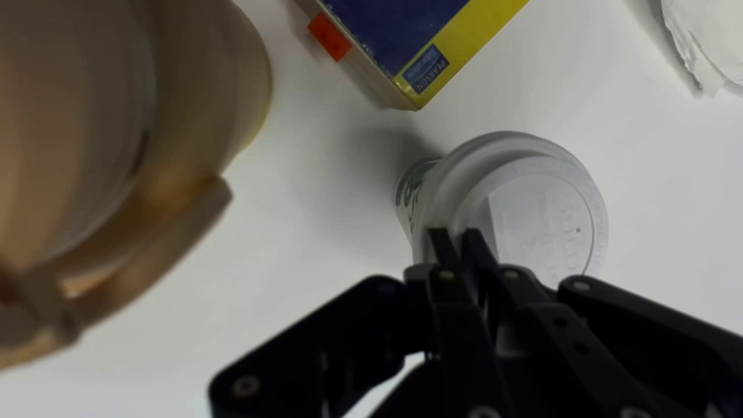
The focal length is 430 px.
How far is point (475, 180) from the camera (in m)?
0.17
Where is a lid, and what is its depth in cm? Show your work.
Position in the image: (512, 187)
Opposite edges: (426, 189), (606, 223)
Size in the image = √((606 - 426)² + (223 - 189)²) = 183 px
Physical size ≈ 7.6 cm
Depth = focal length · physical size / size in the image = 430 · 7.6 / 183 = 17.9 cm
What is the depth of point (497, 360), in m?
0.09
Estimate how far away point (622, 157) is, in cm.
33.1
